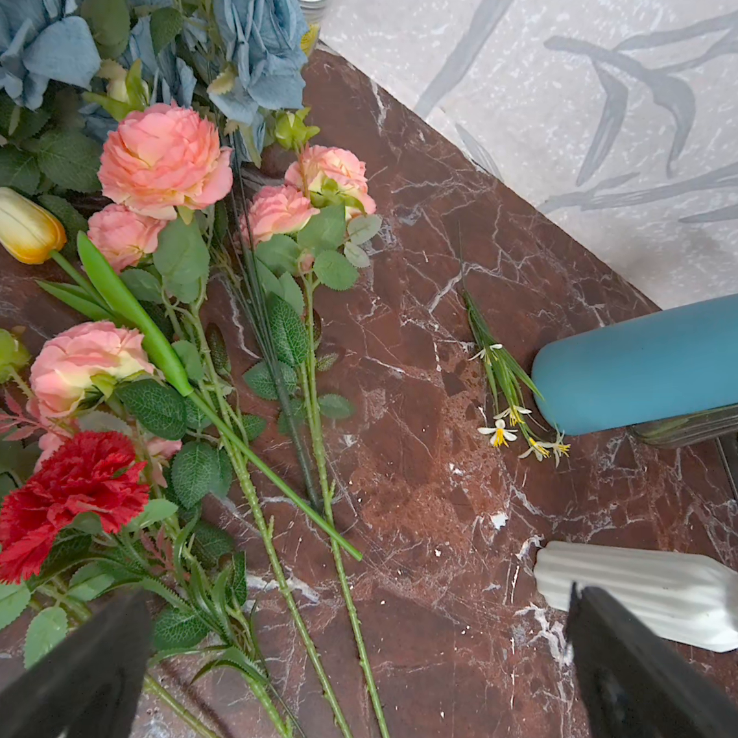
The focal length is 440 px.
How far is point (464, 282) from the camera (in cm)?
47.6
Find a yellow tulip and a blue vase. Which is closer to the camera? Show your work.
Yellow tulip: at (23, 222), depth ~ 26.0 cm
Blue vase: at (674, 358), depth ~ 35.7 cm
Comparison: 26.0 < 35.7
Closer to the camera: yellow tulip
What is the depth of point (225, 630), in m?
0.264
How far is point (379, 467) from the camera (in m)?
0.379
